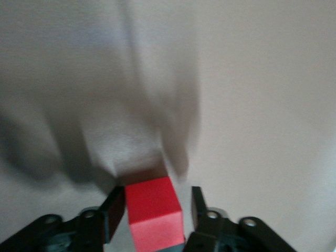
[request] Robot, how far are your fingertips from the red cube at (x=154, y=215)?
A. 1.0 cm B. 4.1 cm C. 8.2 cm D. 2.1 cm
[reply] B
